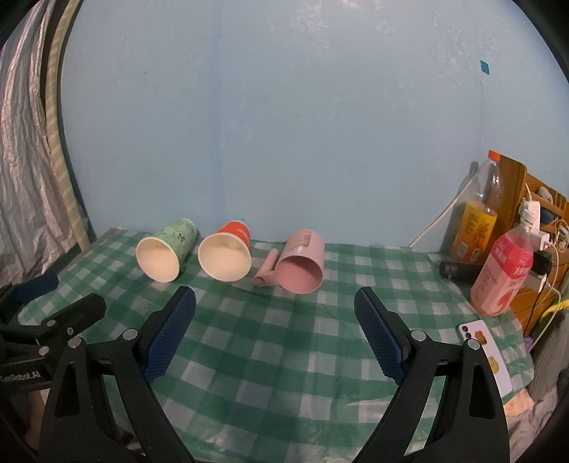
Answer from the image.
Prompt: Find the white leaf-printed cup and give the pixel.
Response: I'd need a view that shows the white leaf-printed cup, and this one doesn't.

Prompt: Find the distance between the surface at 128,307 and the surface at 282,230. Roughly is fine. Tell me briefly.
Response: Best guess: 0.33m.

Prompt: For this photo, is the small black cylinder or the surface at 150,166 closer to the camera? Answer in a sentence.
Response: The small black cylinder is closest.

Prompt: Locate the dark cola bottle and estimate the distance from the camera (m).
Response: I can't tell, because I don't see any dark cola bottle.

Prompt: Which object lies further away from the lens, the surface at 432,370 or the surface at 347,182? Answer in a sentence.
Response: The surface at 347,182 lies farther out.

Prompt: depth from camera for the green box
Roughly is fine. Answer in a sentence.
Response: This photo doesn't show any green box.

